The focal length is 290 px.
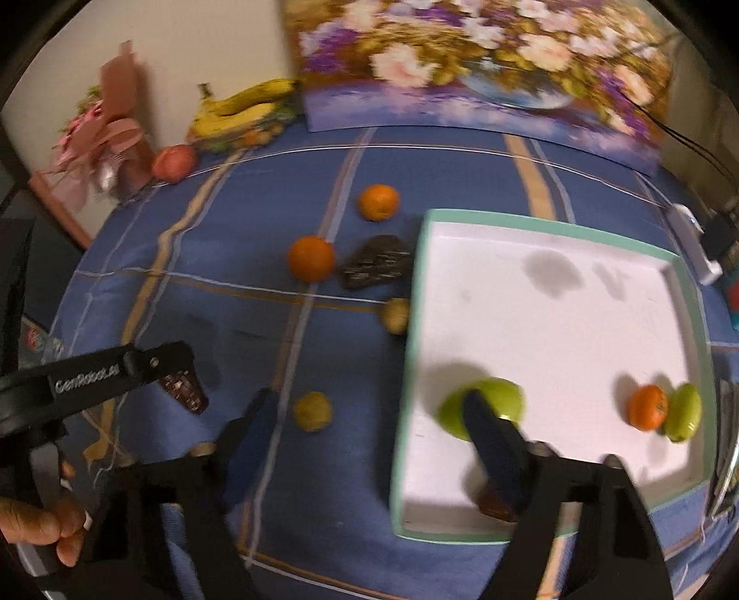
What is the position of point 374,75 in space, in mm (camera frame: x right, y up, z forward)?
(8, 328, 282)

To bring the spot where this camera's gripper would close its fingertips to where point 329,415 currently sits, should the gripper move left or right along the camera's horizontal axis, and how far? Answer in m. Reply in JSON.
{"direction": "left", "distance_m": 0.026}

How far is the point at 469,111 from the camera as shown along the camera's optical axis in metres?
0.296

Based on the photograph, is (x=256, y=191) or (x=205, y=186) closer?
(x=256, y=191)

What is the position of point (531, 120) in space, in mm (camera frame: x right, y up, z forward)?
(226, 273, 274)

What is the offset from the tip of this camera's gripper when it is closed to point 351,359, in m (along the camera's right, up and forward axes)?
(-0.013, 0.007, 0.067)

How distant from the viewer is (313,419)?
16.6 centimetres

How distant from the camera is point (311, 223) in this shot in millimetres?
263

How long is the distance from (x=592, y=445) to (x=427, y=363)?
13.9cm

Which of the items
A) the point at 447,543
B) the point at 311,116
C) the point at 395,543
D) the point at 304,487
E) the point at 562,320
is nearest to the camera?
the point at 447,543

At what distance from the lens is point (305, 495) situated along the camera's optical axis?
15.6 centimetres

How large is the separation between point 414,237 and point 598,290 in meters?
0.173

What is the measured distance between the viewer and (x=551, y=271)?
0.656 feet

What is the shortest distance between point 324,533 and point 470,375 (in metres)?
0.143

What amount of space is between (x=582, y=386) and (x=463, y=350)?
9.6 cm

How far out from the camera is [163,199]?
0.375m

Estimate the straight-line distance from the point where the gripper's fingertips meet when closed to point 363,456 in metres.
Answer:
0.063

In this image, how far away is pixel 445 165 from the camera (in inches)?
10.83

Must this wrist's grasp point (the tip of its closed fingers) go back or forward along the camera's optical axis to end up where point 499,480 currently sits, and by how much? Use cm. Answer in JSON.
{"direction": "back", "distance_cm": 5.9}

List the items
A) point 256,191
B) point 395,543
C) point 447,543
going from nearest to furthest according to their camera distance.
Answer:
1. point 447,543
2. point 395,543
3. point 256,191

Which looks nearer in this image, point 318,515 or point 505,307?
point 318,515

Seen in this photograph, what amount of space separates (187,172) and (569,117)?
2.044ft

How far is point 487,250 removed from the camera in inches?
8.54

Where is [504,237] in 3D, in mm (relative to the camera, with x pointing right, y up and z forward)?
(115, 68, 215)

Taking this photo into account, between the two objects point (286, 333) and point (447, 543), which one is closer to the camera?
point (447, 543)

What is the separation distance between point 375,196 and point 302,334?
5.14 inches

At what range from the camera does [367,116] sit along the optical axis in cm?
33.5
